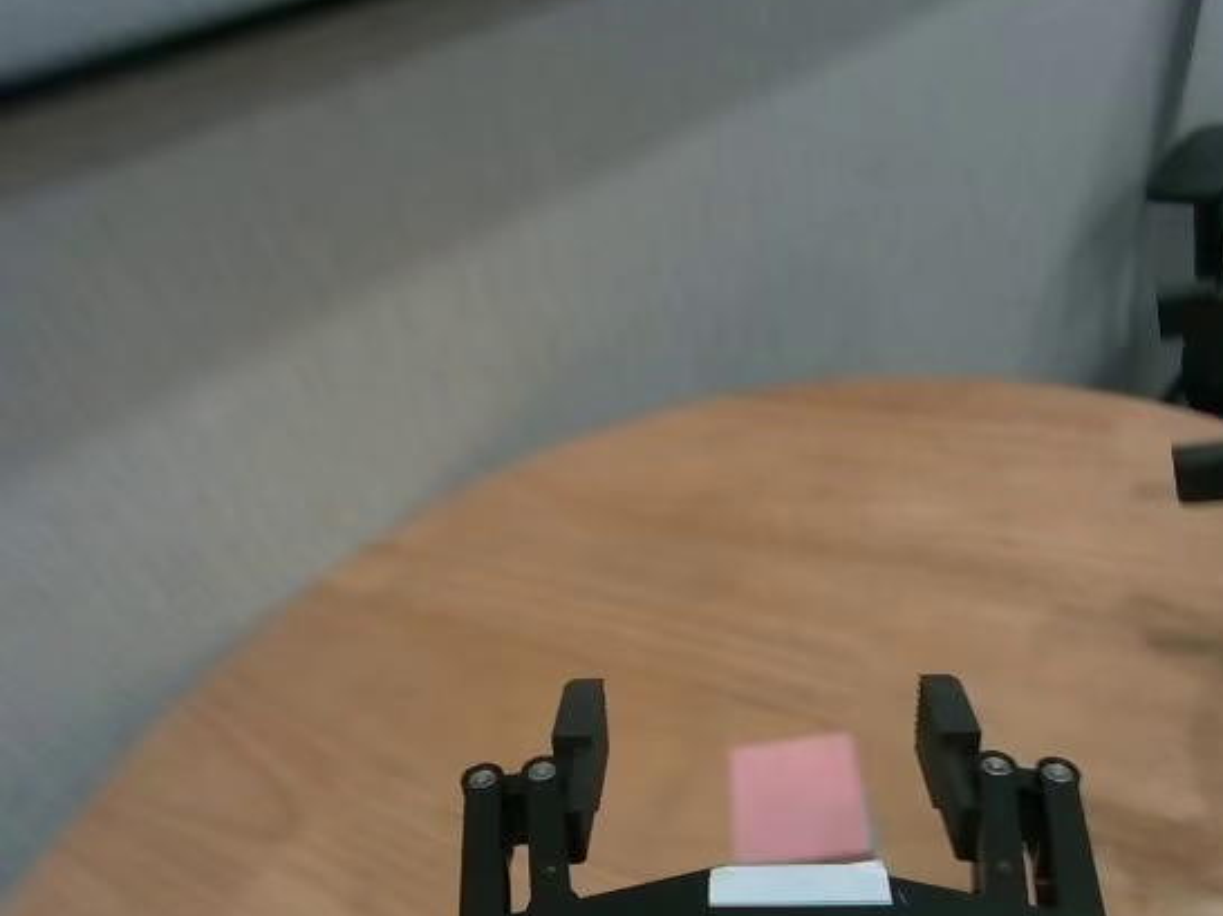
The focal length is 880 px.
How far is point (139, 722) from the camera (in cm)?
40.1
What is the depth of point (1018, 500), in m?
0.39
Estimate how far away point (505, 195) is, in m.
0.47
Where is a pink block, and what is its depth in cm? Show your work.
Position in the image: (798, 802)
Edges: (734, 803), (863, 796)
Apparent size = sqrt((863 - 734)**2 + (803 - 796)**2) = 129 px
Real size ~ 2.9 cm
Depth = focal length * real size / apparent size = 880 * 2.9 / 129 = 19.8 cm
